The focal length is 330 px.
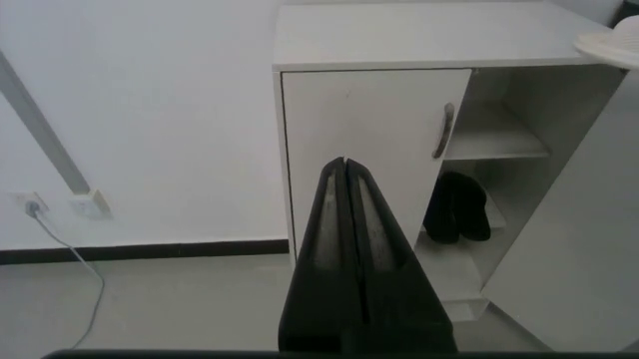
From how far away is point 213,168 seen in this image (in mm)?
874

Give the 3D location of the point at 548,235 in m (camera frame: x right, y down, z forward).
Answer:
(0.467, 0.107, 0.658)

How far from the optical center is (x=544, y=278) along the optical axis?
0.704 metres

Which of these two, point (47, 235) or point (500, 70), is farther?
point (47, 235)

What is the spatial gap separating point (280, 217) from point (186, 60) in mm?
513

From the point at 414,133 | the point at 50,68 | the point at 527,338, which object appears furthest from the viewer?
the point at 527,338

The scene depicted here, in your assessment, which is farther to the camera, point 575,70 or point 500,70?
point 500,70

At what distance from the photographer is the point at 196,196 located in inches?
37.06

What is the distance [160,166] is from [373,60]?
0.673m

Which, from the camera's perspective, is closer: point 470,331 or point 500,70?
point 500,70

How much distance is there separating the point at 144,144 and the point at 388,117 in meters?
0.636

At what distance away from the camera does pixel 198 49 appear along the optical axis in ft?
2.197

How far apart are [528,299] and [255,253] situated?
0.793 m

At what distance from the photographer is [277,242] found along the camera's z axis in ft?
3.583

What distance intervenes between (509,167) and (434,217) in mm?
207

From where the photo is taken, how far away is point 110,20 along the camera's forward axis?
24.67 inches

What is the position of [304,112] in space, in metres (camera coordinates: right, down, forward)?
(-0.018, -0.094, 0.438)

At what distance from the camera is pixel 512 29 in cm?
48.4

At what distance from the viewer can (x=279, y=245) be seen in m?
1.103

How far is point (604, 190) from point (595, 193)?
0.014 metres

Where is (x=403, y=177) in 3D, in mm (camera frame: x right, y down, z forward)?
(142, -10, 542)

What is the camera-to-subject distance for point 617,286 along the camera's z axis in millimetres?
598

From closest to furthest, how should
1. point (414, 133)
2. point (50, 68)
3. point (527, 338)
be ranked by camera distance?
point (414, 133), point (50, 68), point (527, 338)
